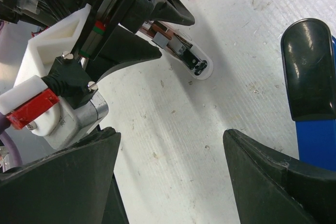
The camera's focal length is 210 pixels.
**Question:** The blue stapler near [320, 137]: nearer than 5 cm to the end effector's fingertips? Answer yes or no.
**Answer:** No

